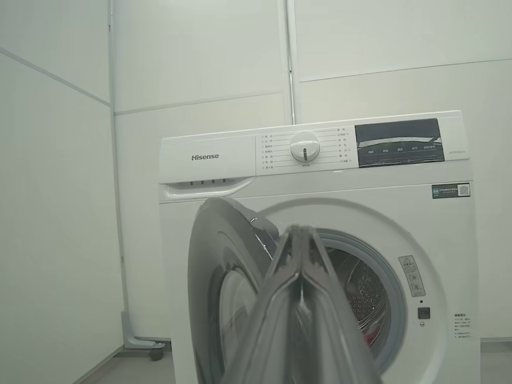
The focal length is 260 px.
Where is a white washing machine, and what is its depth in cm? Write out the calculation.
Pixel: (365, 177)
Opposite edges: (163, 253), (476, 247)
Apparent span = sqrt((476 - 163)^2 + (253 - 247)^2) = 313 px
Real span ≈ 54.2 cm
Depth = focal length * real span / apparent span = 260 * 54.2 / 313 = 45.0 cm
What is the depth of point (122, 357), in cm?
117.7
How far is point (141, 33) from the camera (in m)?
0.940
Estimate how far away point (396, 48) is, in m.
0.798
